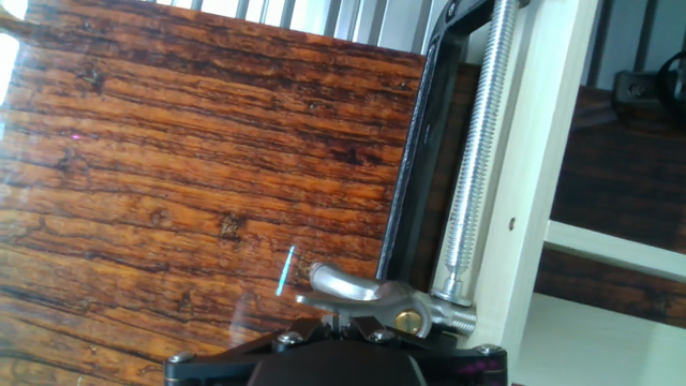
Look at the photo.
distance from camera to the black C-clamp @ x=413, y=183? Use m.
0.396
Give me the range from the camera to the surface at x=71, y=307. Use m.
0.426
What distance separates the black C-clamp @ x=413, y=183 from the surface at x=652, y=87? Use m.
0.227
which is nearer, the surface at x=488, y=195 or the surface at x=38, y=117
surface at x=488, y=195
How long would a straight line from the surface at x=488, y=195 to the surface at x=38, y=117 be? Use m.
0.385
At what distance from the camera does the surface at x=255, y=65 appear? Use m.
0.432
Work out how far the surface at x=135, y=251 is from the camera's viewpoint. Use m.
0.428
Estimate how far from the lens the surface at x=652, y=87 is. Use m.
0.420
